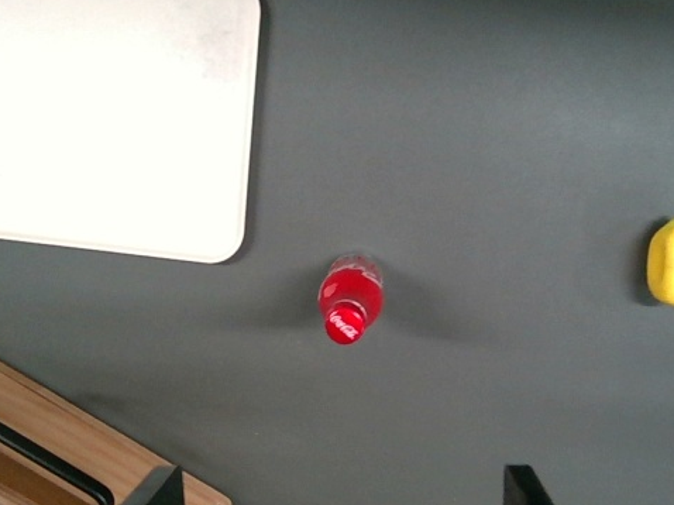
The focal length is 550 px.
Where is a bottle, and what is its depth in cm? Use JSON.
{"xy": [351, 295], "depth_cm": 40.3}
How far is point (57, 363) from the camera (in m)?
0.564
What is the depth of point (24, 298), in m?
0.549
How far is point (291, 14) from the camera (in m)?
0.496
